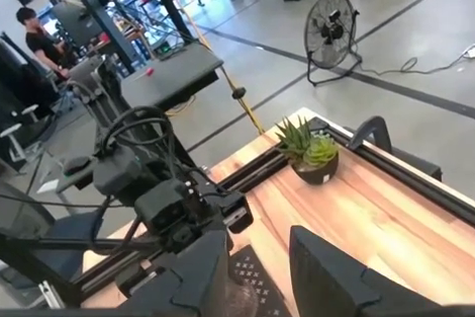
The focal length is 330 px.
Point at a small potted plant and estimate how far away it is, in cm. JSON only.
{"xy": [308, 148], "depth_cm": 67.5}
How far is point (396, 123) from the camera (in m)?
2.005
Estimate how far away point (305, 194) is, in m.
0.700
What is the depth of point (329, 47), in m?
2.711
